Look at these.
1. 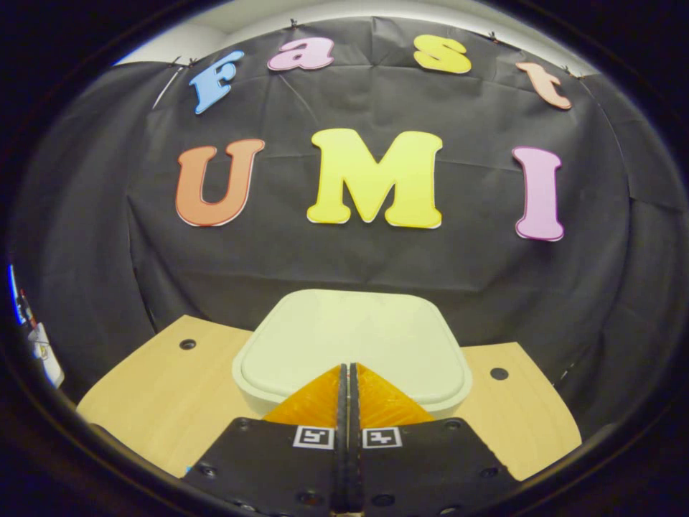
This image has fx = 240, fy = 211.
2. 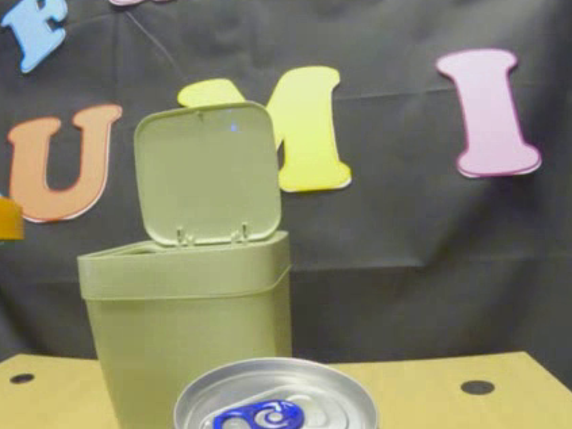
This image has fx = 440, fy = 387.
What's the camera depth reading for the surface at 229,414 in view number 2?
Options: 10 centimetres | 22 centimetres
10 centimetres
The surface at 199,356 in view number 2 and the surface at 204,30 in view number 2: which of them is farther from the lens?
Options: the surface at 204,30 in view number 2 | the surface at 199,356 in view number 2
the surface at 204,30 in view number 2
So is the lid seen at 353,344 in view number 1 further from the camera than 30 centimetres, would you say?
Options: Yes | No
No
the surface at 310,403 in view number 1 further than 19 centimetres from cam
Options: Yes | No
No
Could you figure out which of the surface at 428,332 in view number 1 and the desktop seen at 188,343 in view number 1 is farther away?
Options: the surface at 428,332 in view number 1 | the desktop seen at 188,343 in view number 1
the desktop seen at 188,343 in view number 1
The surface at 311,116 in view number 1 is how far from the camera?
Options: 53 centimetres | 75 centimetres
53 centimetres
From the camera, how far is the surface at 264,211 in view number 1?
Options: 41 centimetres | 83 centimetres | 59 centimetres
59 centimetres
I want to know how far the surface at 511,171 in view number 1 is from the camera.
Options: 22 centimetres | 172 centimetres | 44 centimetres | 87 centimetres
44 centimetres
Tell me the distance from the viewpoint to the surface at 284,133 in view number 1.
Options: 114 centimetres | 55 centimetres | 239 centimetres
55 centimetres
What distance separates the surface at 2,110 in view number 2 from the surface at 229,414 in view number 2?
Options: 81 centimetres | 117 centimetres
117 centimetres
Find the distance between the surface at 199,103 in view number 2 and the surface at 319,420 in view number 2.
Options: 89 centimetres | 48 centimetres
89 centimetres
